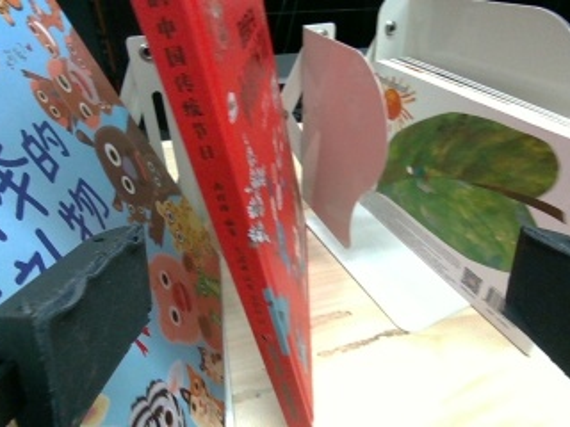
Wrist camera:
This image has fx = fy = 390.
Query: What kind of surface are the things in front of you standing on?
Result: They are standing on a light, wood-grained surface.
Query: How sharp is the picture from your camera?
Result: Somewhat soft and grainy
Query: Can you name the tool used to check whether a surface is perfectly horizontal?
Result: A spirit level
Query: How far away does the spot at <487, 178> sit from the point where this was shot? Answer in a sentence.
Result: From the lens, the spot at <487, 178> is about 213 millimeters away.
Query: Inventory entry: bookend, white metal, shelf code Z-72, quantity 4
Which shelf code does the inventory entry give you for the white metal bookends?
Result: Z-72
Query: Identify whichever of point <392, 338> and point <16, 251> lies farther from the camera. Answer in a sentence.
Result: Between point <392, 338> and point <16, 251>, the object deeper in the scene is point <392, 338>.
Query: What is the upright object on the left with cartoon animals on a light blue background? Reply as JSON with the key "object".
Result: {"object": "children's picture book"}
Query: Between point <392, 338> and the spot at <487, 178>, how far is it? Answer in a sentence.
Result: The Euclidean distance from the spot at <487, 178> to point <392, 338> measures 109 millimeters.
